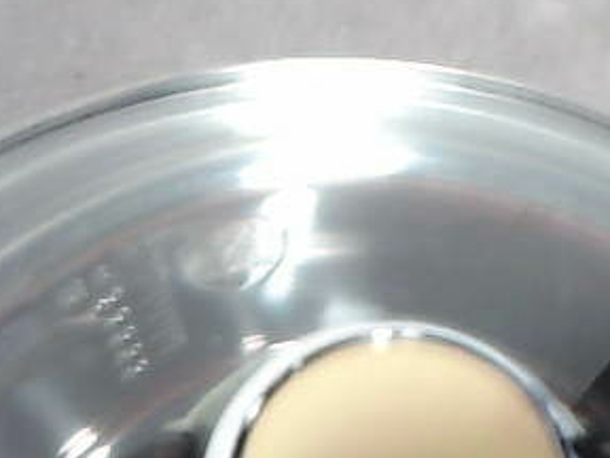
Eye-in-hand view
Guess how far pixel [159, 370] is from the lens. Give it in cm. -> It's roughly 20.7 cm from the lens.
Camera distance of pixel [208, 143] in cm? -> Its depth is about 21.1 cm.
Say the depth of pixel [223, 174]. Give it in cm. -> I'd say 21.0 cm.
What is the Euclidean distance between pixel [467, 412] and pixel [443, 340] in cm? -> Around 1.4 cm.
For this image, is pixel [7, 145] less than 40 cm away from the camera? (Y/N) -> Y
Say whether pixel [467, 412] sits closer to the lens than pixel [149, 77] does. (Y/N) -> Y
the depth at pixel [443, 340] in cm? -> Roughly 12.7 cm.
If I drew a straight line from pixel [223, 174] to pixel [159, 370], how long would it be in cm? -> That's roughly 4.4 cm.
